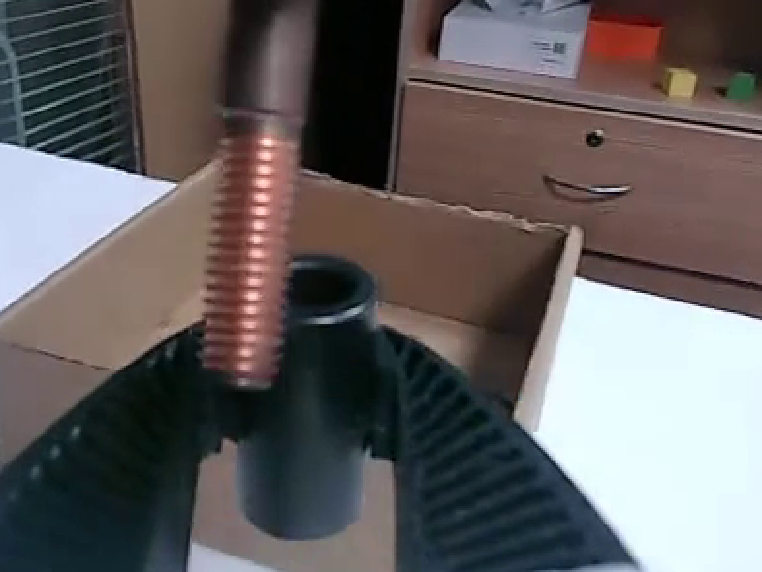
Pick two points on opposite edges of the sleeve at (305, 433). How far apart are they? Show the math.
Physical size ≈ 4.3 cm
Edge pixels: (283, 539), (343, 259)
Apparent size = √((343 − 283)² + (539 − 259)²) = 286 px
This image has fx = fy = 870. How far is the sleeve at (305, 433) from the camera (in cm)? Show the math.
Depth = focal length × physical size ÷ apparent size = 870 × 4.3 ÷ 286 = 13.1 cm
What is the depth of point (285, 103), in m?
0.099
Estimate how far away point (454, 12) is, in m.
1.174
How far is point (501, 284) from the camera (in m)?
0.344
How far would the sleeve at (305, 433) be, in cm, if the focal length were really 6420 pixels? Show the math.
Depth = focal length × physical size ÷ apparent size = 6420 × 4.3 ÷ 286 = 96.5 cm
